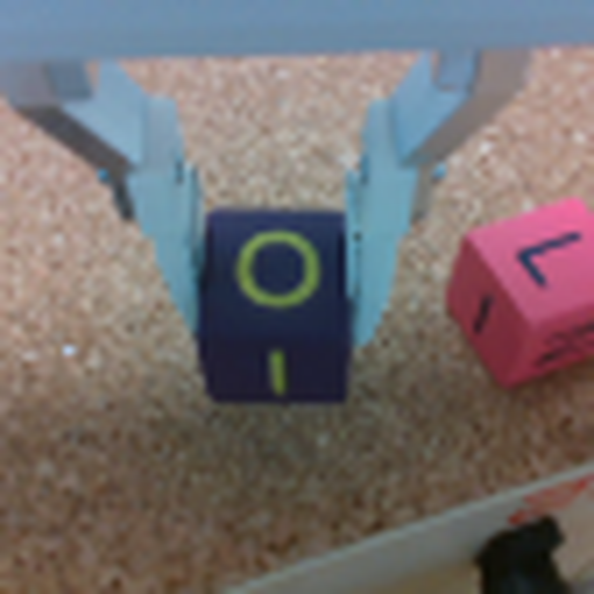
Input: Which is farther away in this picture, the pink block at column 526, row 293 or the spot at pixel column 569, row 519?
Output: spot at pixel column 569, row 519
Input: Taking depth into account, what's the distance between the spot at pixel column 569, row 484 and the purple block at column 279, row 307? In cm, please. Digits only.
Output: 10
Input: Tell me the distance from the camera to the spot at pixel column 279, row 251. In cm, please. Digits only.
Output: 18
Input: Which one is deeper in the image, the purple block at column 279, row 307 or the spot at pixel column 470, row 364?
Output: spot at pixel column 470, row 364
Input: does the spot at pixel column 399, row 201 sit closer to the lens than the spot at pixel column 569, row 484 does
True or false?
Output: True
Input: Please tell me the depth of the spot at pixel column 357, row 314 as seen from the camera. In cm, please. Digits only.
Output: 18
